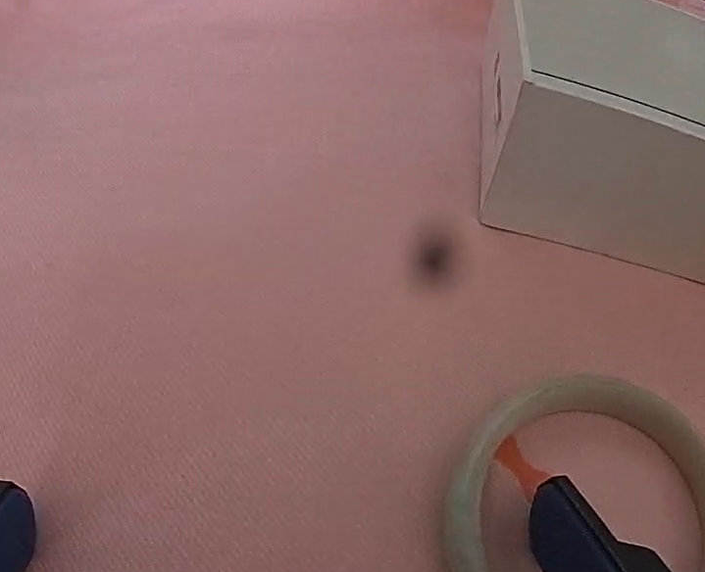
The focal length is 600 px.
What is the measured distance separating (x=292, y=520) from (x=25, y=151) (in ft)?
0.47

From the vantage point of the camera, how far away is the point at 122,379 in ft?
0.41

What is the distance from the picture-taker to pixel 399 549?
10.8cm

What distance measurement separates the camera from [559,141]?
137 millimetres

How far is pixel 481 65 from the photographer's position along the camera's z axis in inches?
8.53

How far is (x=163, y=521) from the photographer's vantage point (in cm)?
10.7

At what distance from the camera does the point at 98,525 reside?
10.5 cm

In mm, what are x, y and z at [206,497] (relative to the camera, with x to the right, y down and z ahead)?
(-28, 42, 111)

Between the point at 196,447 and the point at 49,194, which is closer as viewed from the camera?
the point at 196,447

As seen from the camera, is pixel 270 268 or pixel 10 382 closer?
pixel 10 382

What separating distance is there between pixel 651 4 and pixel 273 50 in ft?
0.47

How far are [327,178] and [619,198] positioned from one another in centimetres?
8.1

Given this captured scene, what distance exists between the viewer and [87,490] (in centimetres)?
10.9

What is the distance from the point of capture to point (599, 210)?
149 mm

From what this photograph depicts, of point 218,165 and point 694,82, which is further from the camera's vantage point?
point 694,82

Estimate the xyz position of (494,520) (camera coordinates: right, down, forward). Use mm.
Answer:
(30, 47, 114)

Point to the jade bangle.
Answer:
(478,464)

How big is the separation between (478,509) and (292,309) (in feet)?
0.21
